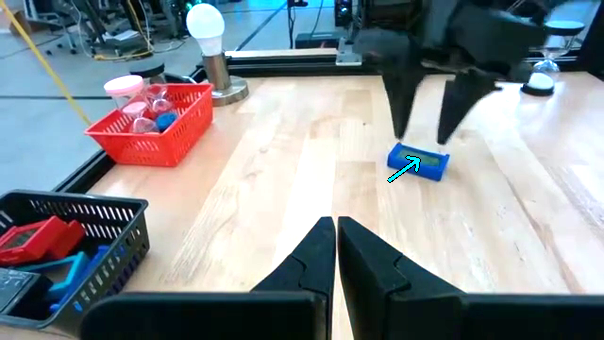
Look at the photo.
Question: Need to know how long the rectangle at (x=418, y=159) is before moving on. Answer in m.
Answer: 0.063 m

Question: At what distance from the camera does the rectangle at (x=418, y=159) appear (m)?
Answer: 0.356 m

